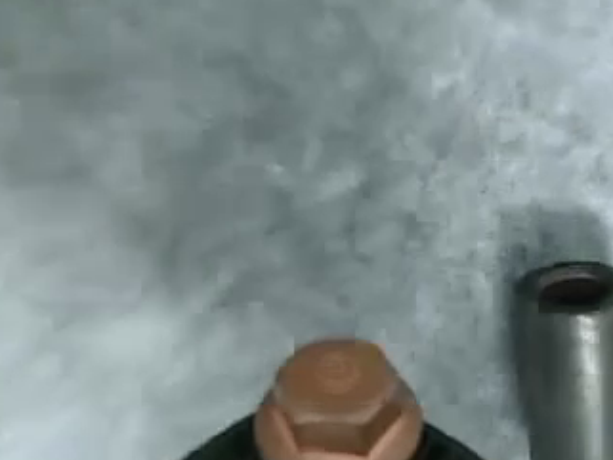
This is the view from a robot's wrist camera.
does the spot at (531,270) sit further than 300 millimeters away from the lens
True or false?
False

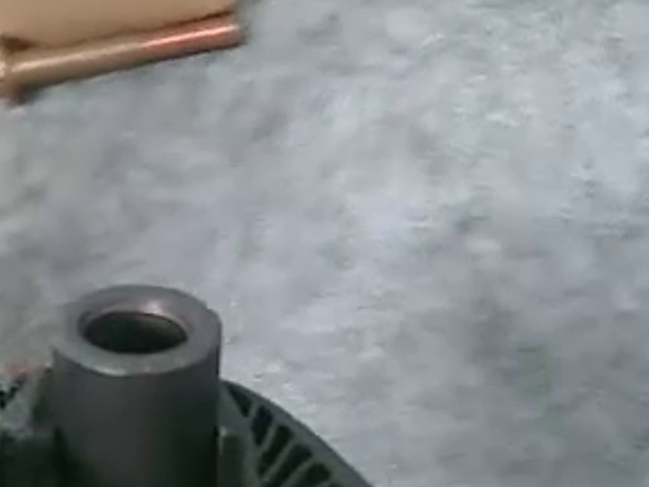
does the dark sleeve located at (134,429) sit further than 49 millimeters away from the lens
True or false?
True

